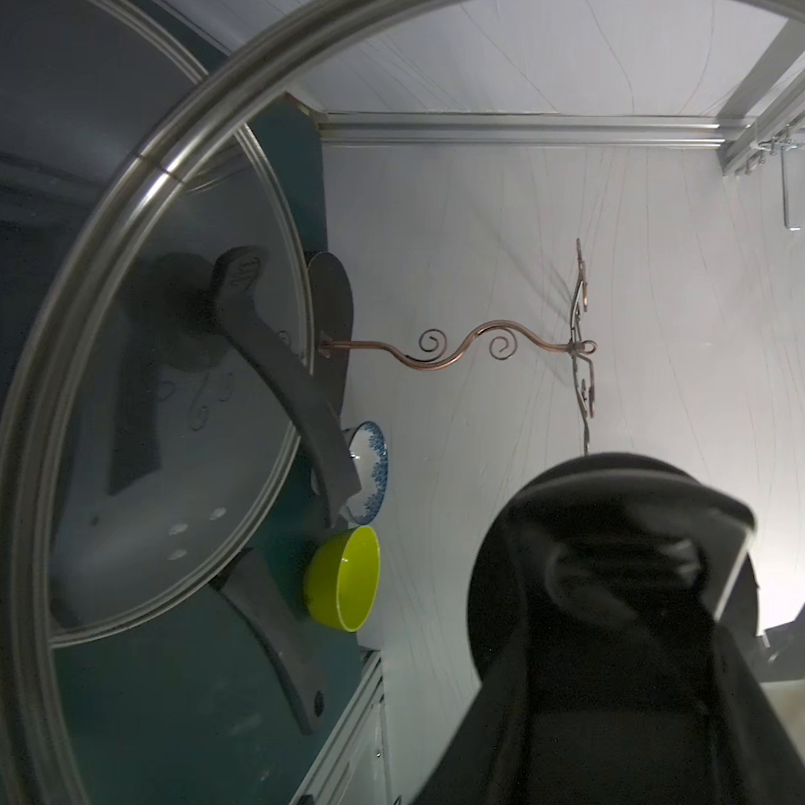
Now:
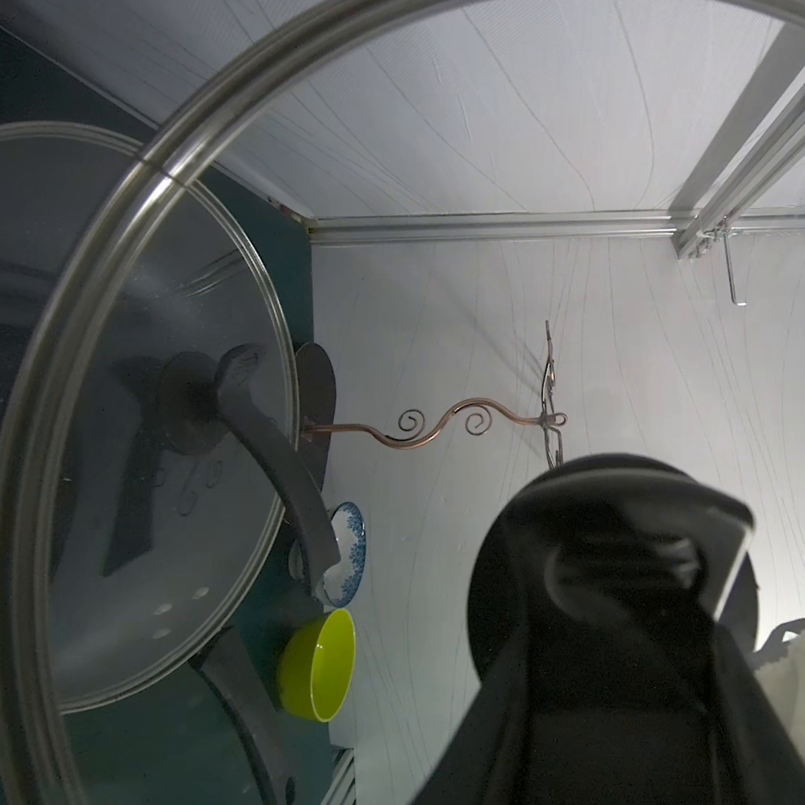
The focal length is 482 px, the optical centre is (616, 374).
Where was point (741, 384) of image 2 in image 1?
[782, 319]
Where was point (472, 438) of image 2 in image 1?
[496, 362]
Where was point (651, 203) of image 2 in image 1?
[698, 108]
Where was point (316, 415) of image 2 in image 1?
[333, 330]
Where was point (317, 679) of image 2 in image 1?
[343, 591]
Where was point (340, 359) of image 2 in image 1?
[356, 270]
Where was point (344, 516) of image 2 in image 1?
[364, 435]
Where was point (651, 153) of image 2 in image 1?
[708, 42]
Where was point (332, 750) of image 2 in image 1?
[360, 650]
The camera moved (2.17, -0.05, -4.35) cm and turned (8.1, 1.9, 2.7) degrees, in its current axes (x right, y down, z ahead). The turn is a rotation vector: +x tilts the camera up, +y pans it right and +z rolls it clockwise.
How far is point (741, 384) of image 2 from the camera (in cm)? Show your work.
Match in image 1: (782, 319)
Lens distortion: small
With the camera's turn undone = (782, 319) rotated by (-8.1, -1.9, -2.7) degrees = (762, 380)
Shift in x = 762 − 741 = 21 px
Pixels from centre = 762 − 616 = 146 px
Depth = (focal length × move right − pixels from centre × move ahead) ÷ shift = (482 × 2.17 − 146 × (-4.35)) ÷ 21 = (1045.94 − (-635.1)) ÷ 21 = 1681.04 ÷ 21 = 80.0 cm
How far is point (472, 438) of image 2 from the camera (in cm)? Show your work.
Match in image 1: (496, 362)
Lens distortion: small
With the camera's turn undone = (496, 362) rotated by (-8.1, -1.9, -2.7) degrees = (479, 437)
Shift in x = 479 − 472 = 7 px, too small to triangulate
Estimated depth ≈ 72.5 cm
